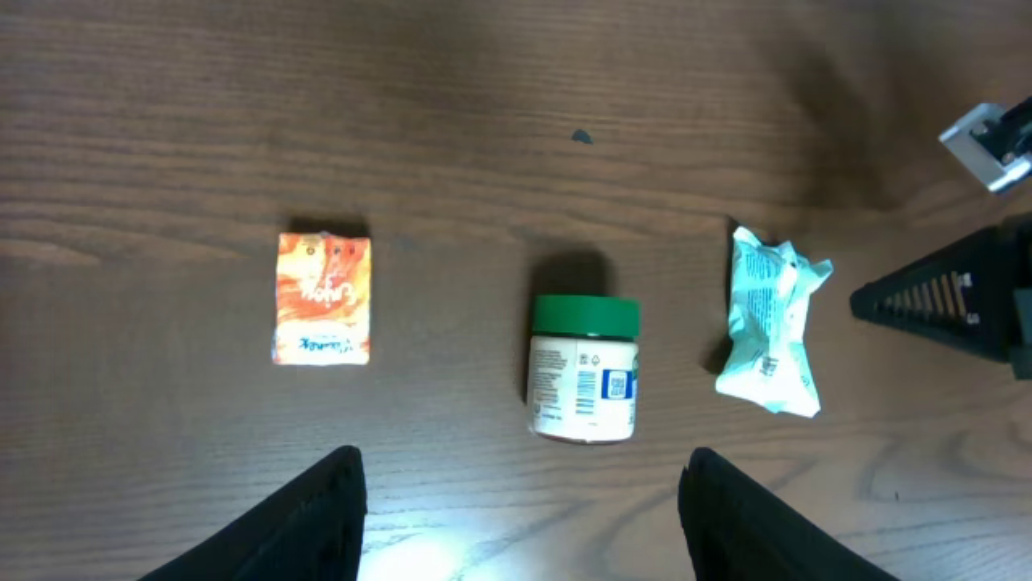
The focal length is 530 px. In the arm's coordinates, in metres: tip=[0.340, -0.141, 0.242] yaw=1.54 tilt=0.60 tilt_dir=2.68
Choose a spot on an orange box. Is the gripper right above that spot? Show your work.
Orange box: pixel (324, 263)
Where the gripper would land: (410, 375)
Gap right in the image ≈ -0.052 m
Gap up in the image ≈ 0.065 m
Image right, in the arm's axes = (cos(yaw), sin(yaw)) = (cos(1.54), sin(1.54)) = (0.031, 1.000)
Image up, in the arm's axes = (-sin(yaw), cos(yaw)) = (-1.000, 0.031)
Move = gap right × image right + gap up × image up = -0.052 × (0.031, 1.000) + 0.065 × (-1.000, 0.031) = (-0.067, -0.050) m
Goal = tip + move = (0.340, -0.141) + (-0.067, -0.050) = (0.273, -0.191) m
Length of the move = √((-0.067)² + (-0.050)²) = 0.084 m
Lined up (within 0.02 m)? 0.084 ≥ 0.02, so no
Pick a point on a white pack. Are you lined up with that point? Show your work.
White pack: pixel (776, 280)
Where the gripper would land: (410, 375)
Gap right in the image ≈ 0.258 m
Gap up in the image ≈ 0.067 m
Image right, in the arm's axes = (cos(yaw), sin(yaw)) = (cos(1.54), sin(1.54)) = (0.031, 1.000)
Image up, in the arm's axes = (-sin(yaw), cos(yaw)) = (-1.000, 0.031)
Move = gap right × image right + gap up × image up = 0.258 × (0.031, 1.000) + 0.067 × (-1.000, 0.031) = (-0.059, 0.260) m
Goal = tip + move = (0.340, -0.141) + (-0.059, 0.260) = (0.281, 0.119) m
Length of the move = √((-0.059)² + 0.260²) = 0.267 m
Lined up (within 0.02 m)? 0.267 ≥ 0.02, so no
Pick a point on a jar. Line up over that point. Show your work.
Jar: pixel (582, 373)
Where the gripper would land: (410, 375)
Gap right in the image ≈ 0.090 m
Gap up in the image ≈ 0.004 m
Image right, in the arm's axes = (cos(yaw), sin(yaw)) = (cos(1.54), sin(1.54)) = (0.031, 1.000)
Image up, in the arm's axes = (-sin(yaw), cos(yaw)) = (-1.000, 0.031)
Move = gap right × image right + gap up × image up = 0.090 × (0.031, 1.000) + 0.004 × (-1.000, 0.031) = (-0.001, 0.090) m
Goal = tip + move = (0.340, -0.141) + (-0.001, 0.090) = (0.339, -0.051) m
Length of the move = √((-0.001)² + 0.090²) = 0.090 m
Already lined up (within 0.02 m)? 0.090 ≥ 0.02, so no
